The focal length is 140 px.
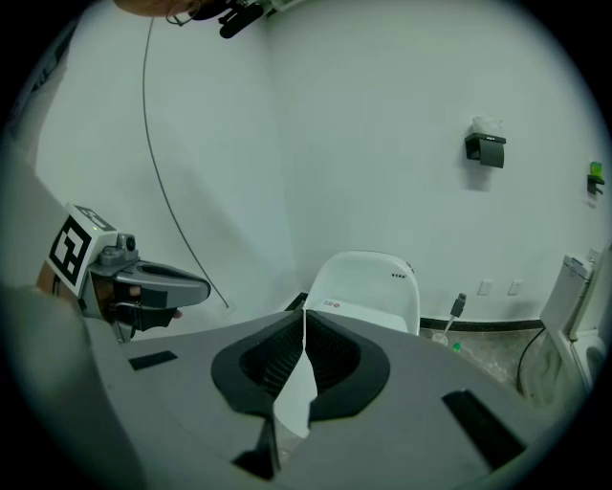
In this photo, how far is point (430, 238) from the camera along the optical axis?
60.0cm

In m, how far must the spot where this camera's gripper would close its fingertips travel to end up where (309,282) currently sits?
1.030

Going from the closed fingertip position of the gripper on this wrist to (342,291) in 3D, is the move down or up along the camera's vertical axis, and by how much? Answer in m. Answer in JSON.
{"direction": "down", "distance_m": 0.138}

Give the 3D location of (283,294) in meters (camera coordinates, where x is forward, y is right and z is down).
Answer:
(0.971, -0.164, 0.366)

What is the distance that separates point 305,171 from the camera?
82.4 centimetres

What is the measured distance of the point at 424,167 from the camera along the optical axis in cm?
51.9

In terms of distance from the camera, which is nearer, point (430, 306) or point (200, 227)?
point (200, 227)

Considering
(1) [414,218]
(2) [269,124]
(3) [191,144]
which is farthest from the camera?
(2) [269,124]

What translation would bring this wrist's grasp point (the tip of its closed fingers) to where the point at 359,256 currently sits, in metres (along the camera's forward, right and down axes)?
(0.410, 0.200, -0.001)

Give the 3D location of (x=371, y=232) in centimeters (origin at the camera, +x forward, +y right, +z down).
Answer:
(75.1, 35.3, -5.4)

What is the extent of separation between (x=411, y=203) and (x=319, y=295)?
0.611 m

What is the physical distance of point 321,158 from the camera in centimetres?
74.9

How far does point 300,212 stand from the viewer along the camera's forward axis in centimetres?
93.8

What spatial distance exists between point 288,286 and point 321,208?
594mm

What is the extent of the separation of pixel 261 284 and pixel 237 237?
0.309 metres

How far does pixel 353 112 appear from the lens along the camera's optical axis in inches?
22.76

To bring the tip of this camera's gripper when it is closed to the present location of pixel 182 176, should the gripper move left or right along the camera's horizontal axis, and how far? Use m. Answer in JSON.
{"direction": "left", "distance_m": 0.454}

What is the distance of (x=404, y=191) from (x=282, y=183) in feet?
2.373

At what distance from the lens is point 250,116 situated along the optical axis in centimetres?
62.0

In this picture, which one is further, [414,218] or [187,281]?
[414,218]

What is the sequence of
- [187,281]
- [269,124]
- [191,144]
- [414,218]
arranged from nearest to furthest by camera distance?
[187,281], [191,144], [414,218], [269,124]

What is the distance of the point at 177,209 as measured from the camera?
41.1 cm

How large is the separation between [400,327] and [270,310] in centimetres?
73.6

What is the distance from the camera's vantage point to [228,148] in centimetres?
55.4

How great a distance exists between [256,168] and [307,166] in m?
0.296

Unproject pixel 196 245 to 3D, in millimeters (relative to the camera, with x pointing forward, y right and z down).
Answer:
(482, -430, 13)

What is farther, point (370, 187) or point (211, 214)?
point (370, 187)
